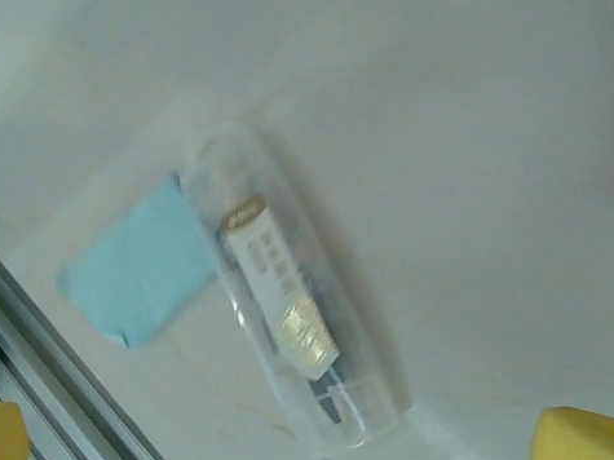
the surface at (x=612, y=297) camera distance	16 cm
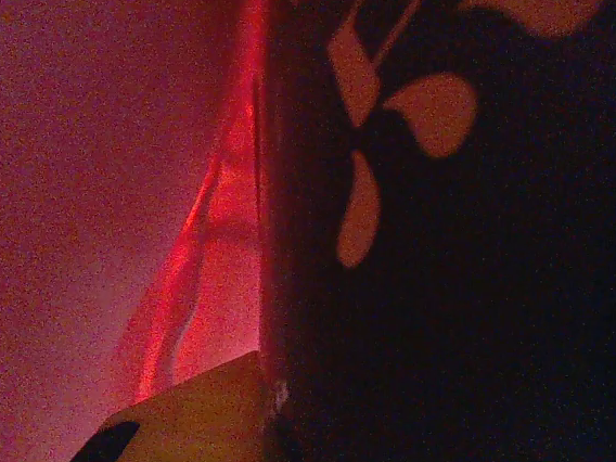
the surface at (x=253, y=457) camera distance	6 cm
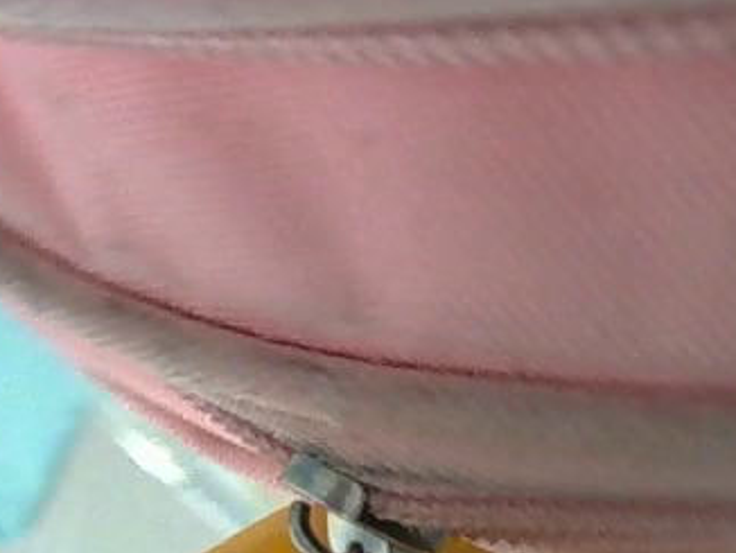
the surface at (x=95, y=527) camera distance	26 cm
